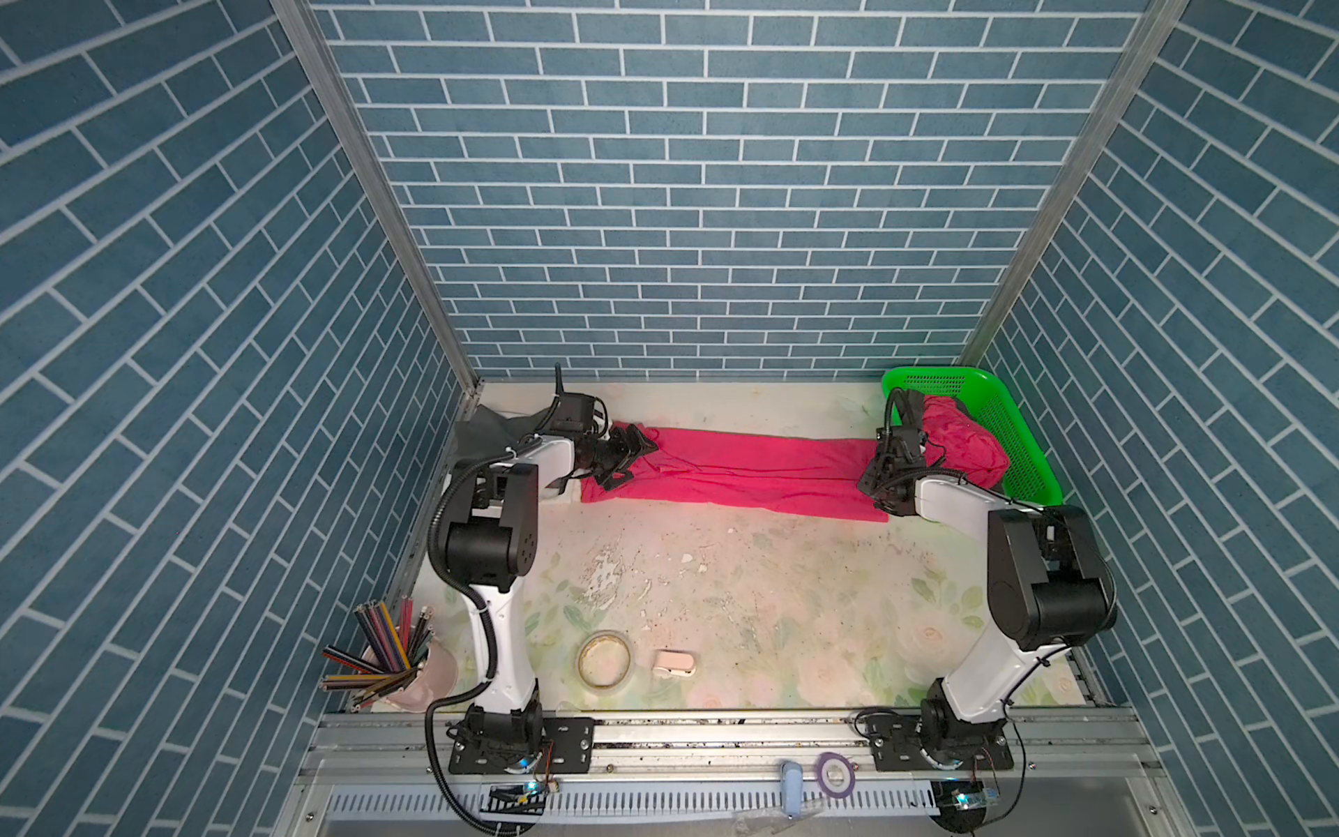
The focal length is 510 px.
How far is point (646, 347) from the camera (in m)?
1.202
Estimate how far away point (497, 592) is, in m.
0.576
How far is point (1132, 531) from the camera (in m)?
0.777
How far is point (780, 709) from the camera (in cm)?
79.1
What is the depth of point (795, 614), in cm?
88.5
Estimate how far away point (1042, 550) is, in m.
0.548
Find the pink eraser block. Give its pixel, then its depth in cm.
(667, 659), 80.7 cm
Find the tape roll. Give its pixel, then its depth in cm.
(604, 659), 83.5 cm
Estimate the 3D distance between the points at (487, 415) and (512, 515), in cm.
57.6
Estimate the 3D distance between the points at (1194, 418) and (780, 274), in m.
0.685
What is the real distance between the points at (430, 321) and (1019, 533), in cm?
111.8
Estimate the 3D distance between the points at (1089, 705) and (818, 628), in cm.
43.1
